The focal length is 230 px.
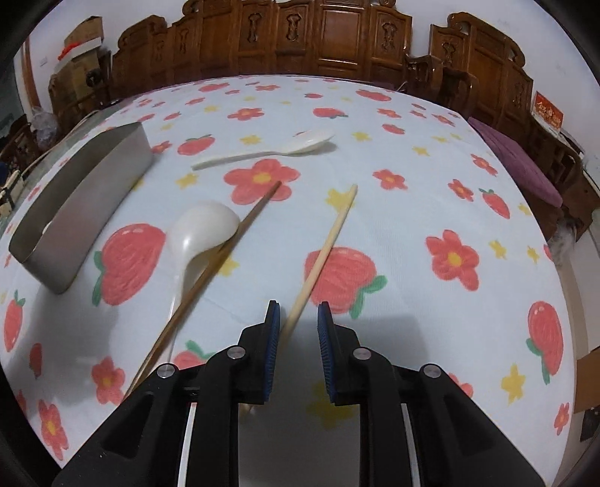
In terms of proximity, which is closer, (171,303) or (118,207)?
(171,303)

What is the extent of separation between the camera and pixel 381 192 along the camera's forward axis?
7.65 inches

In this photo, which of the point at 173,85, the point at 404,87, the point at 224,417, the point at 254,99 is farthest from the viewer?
the point at 173,85

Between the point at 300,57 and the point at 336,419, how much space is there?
132.3 centimetres

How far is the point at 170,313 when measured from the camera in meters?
0.13

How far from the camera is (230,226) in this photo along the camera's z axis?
0.16m

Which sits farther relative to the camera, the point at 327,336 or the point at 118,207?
the point at 118,207

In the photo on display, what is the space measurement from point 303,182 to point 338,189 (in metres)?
0.03

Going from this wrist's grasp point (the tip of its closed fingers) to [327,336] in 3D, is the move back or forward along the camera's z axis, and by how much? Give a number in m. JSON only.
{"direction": "back", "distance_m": 0.038}

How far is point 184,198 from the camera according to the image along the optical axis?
0.615 feet

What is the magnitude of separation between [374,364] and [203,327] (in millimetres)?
98

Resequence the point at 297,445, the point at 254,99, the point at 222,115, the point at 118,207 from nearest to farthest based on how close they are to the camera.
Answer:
the point at 297,445 → the point at 118,207 → the point at 222,115 → the point at 254,99

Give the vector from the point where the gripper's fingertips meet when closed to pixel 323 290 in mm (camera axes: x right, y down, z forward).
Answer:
(14, -13, 10)

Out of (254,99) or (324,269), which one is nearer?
(324,269)

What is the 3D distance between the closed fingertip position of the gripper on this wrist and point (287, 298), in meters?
0.01

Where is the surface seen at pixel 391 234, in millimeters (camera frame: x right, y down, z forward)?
(70, -14, 166)

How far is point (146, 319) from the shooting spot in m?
0.12

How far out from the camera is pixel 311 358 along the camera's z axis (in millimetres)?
115

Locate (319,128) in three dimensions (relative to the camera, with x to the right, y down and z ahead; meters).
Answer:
(0.027, -0.161, 0.268)

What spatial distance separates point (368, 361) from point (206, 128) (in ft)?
1.10

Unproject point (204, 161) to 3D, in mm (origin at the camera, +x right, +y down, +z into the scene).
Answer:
(-98, -96, 215)

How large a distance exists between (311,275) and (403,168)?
0.17 m

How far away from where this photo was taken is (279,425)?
0.09 meters

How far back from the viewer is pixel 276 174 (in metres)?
0.21

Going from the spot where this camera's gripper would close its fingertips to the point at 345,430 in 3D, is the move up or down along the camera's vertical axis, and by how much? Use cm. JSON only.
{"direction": "down", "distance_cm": 5.5}

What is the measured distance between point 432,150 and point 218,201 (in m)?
0.28

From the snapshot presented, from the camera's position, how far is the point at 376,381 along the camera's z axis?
6.2 centimetres
